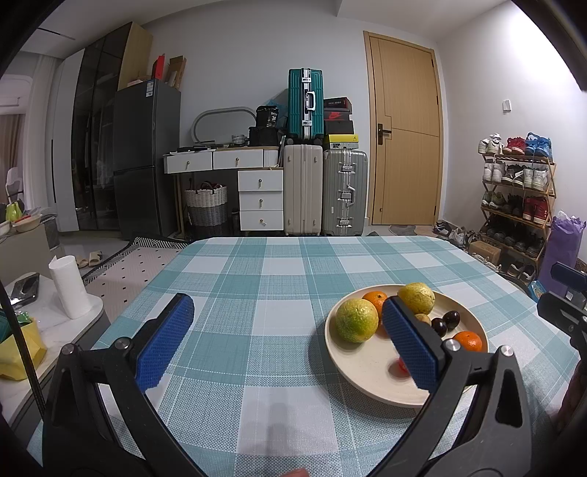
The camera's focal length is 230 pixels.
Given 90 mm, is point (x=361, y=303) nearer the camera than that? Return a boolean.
false
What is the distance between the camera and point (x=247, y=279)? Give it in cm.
~36.9 cm
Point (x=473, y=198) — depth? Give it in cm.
~167.9 cm
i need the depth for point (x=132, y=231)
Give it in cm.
~173.7 cm
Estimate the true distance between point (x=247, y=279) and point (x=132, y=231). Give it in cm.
~193.7 cm
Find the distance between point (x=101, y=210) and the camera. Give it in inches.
~70.5 in
